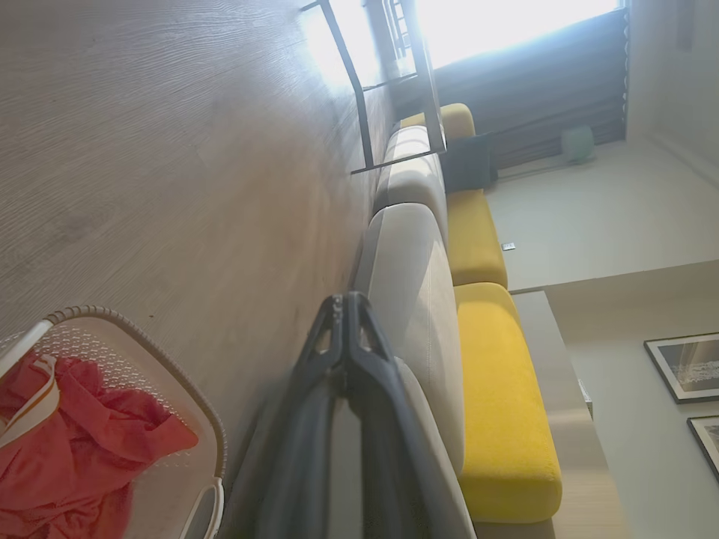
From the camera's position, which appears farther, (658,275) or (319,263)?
(658,275)

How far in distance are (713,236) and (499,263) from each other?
174.7 centimetres

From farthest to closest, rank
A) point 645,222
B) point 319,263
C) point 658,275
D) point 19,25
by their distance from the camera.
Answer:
point 645,222, point 658,275, point 319,263, point 19,25

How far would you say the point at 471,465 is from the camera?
136.7 cm

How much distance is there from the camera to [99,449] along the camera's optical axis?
0.389 m

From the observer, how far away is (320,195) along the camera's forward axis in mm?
1324

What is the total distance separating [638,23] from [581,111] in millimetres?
809

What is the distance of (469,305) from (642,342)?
1501mm

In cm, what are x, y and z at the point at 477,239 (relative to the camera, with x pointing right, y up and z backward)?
(73.6, 18.8, -229.7)

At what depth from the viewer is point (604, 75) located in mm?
3294

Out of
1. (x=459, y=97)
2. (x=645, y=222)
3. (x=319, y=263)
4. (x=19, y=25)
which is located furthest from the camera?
(x=459, y=97)

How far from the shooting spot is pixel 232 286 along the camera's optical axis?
30.91 inches

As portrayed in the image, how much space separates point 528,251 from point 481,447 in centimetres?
181.6

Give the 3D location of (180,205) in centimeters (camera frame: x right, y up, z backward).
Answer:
(-33.9, 12.1, -67.8)

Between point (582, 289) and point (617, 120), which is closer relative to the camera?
point (582, 289)

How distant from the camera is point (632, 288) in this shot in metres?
2.561

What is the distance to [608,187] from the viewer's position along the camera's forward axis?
322.6cm

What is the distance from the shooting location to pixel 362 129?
1709mm

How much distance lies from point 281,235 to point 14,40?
2.148 feet

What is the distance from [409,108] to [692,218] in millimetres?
2341

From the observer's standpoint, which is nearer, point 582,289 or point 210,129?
point 210,129

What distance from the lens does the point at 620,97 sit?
339.5cm

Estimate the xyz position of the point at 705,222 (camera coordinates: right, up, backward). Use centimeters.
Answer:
(255.4, 34.4, -262.6)
